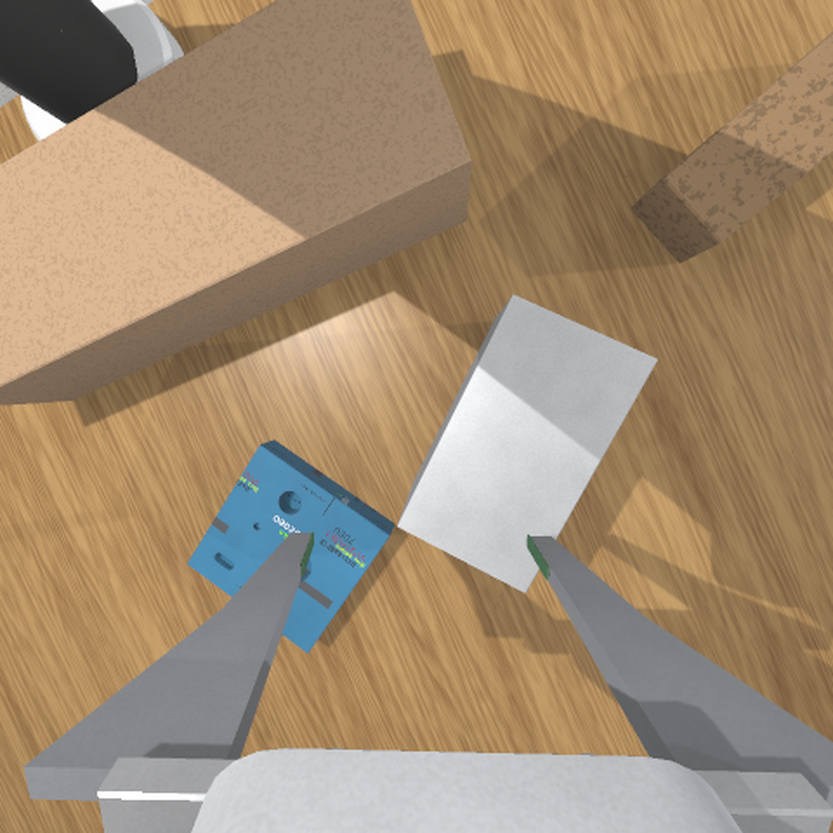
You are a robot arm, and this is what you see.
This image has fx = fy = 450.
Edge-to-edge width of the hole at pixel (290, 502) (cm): 1.3
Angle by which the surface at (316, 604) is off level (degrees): 0
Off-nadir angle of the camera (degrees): 7
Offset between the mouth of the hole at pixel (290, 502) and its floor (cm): 1.0
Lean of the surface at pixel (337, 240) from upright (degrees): 0
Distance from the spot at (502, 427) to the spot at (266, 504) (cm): 13.5
